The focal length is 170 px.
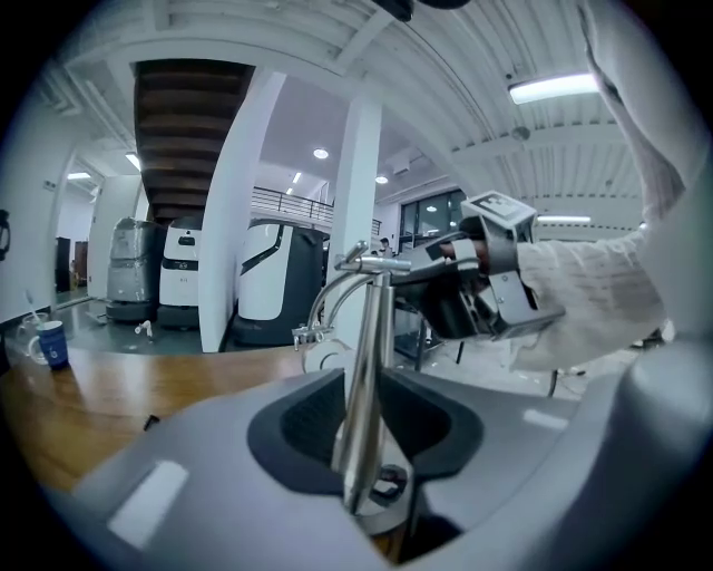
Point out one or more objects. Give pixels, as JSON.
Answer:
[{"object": "pole", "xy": [365, 368]}]

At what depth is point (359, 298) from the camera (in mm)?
1092

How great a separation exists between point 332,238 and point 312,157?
473.0 centimetres

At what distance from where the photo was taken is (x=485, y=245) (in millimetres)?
132

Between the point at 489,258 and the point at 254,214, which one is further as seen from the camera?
the point at 254,214

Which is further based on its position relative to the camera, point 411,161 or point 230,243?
point 411,161

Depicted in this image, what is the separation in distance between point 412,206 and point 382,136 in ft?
12.061

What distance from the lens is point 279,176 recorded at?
15.337 feet

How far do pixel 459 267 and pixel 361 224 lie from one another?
0.981m

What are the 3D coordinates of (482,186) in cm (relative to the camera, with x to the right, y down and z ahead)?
(219.9, -179.1, 237.1)

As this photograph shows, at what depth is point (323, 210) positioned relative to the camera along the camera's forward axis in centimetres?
536.3

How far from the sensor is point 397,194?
19.912 ft

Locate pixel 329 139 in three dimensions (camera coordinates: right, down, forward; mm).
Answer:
(-795, -3718, 3442)

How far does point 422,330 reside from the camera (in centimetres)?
115.2

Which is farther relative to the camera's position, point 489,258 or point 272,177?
point 272,177

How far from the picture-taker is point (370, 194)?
3.426 feet

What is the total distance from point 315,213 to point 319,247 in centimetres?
466.3

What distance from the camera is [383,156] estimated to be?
4317 mm
